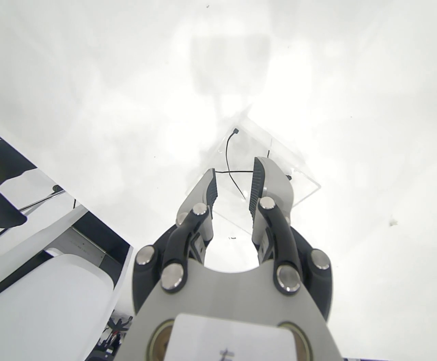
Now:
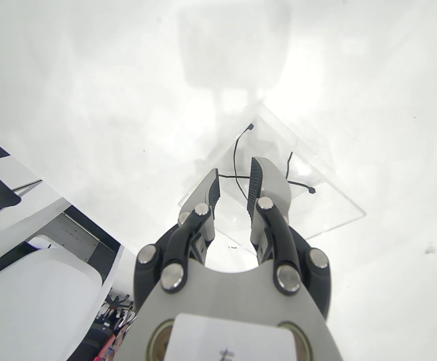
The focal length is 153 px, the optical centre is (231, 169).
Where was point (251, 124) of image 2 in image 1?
[236, 129]
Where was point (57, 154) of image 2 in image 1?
[80, 164]
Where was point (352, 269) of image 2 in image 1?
[335, 248]
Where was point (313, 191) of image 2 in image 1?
[290, 179]
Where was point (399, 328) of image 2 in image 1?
[391, 307]
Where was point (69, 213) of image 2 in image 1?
[77, 227]
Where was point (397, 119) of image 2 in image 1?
[340, 119]
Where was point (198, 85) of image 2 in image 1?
[194, 103]
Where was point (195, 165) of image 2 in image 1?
[195, 165]
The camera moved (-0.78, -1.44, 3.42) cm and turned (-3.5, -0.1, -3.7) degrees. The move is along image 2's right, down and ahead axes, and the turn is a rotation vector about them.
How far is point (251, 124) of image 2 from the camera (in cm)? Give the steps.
Same point in image 1: (236, 129)
Lens distortion: small
Corrected for the turn = (236, 129) rotated by (3.5, 0.1, 3.7) degrees = (239, 119)
Parallax in x = 239 - 251 = -12 px
Pixels from centre = 239 - 231 = 8 px
Depth = (focal length * move right - pixels from centre * move ahead) / parallax = (153 * (-0.78) - 8 * 3.42) / (-12) = (-119.34 - 27.36) / (-12) = -146.7 / (-12) = 12.2 cm
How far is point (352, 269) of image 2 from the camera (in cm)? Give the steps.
Same point in image 1: (335, 248)
Lens distortion: small
Corrected for the turn = (335, 248) rotated by (3.5, 0.1, 3.7) degrees = (327, 243)
Parallax in y = 243 - 269 = -26 px
Pixels from centre = 243 - 169 = 74 px
Depth = (focal length * move down - pixels from centre * move ahead) / parallax = (153 * (-1.44) - 74 * 3.42) / (-26) = (-220.32 - 253.08) / (-26) = -473.4 / (-26) = 18.2 cm
